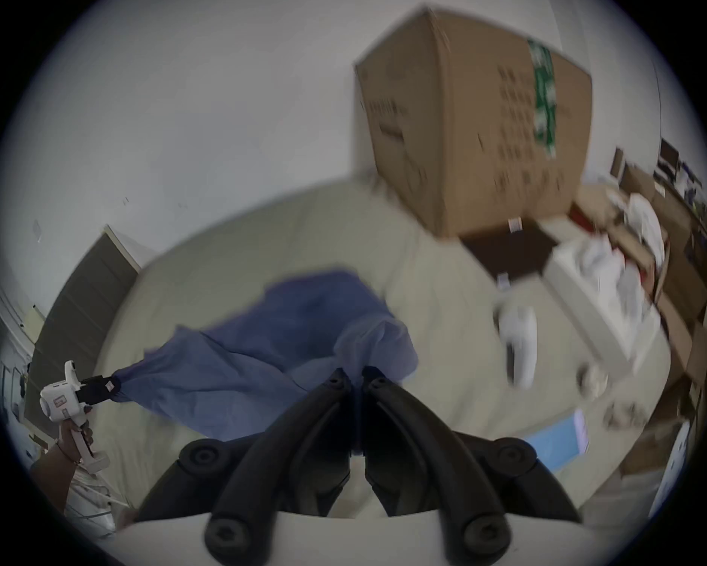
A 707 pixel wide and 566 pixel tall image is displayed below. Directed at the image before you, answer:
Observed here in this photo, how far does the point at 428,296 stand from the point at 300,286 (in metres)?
0.226

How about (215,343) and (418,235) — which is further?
(418,235)

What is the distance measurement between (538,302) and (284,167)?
0.967m

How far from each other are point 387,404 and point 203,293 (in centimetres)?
59.4

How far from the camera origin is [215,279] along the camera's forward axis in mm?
521

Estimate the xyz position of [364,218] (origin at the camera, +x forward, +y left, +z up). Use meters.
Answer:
(0.569, -0.030, 0.176)

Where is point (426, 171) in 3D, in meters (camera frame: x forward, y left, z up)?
(0.400, -0.156, 0.237)

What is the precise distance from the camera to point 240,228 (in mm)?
716

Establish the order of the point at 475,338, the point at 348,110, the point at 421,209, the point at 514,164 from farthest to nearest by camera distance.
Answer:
the point at 348,110
the point at 421,209
the point at 514,164
the point at 475,338

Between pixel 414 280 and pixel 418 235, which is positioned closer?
pixel 414 280

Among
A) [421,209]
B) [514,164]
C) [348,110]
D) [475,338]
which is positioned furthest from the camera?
[348,110]

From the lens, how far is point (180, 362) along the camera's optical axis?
0.330 metres

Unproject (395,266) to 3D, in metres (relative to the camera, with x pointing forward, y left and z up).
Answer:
(0.421, -0.083, 0.033)

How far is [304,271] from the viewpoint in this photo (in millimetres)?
463

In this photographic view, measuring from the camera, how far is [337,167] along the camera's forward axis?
0.845m

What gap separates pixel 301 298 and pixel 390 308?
15.1cm

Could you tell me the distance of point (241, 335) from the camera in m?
0.350

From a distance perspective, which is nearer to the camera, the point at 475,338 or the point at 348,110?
the point at 475,338

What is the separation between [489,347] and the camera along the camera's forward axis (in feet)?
0.882

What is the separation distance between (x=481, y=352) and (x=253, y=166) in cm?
99.0

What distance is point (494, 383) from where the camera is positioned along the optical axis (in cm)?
23.2

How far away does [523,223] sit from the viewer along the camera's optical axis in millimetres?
438

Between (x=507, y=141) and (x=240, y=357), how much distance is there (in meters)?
0.630
